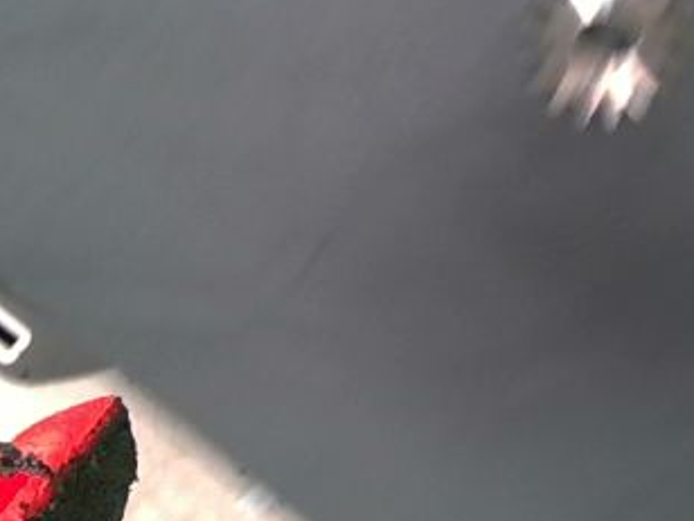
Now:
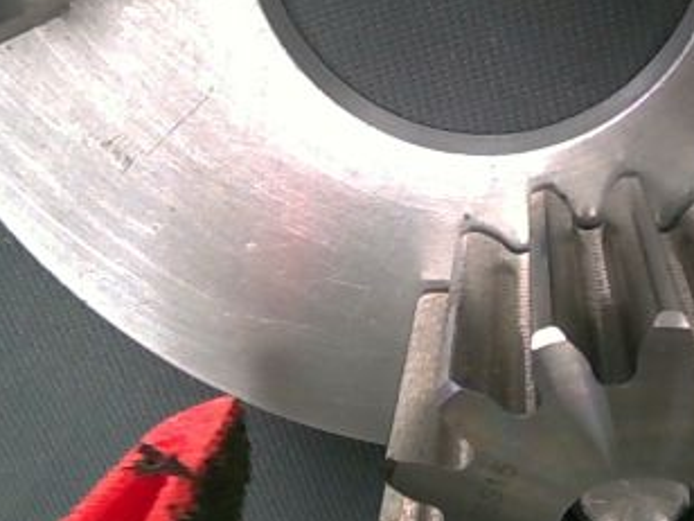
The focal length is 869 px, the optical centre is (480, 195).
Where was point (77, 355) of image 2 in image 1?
out of view
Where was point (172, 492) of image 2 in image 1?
on the gripper
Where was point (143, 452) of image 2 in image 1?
on the gripper
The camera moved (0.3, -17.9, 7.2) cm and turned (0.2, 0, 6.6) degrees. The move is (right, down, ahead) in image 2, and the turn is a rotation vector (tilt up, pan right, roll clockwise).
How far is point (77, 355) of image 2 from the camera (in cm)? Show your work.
Same point in image 1: out of view, so can't triangulate
Depth ≈ 12.3 cm
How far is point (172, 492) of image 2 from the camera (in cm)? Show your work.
Same point in image 1: it moves with the camera, so can't triangulate
Depth ≈ 7.6 cm
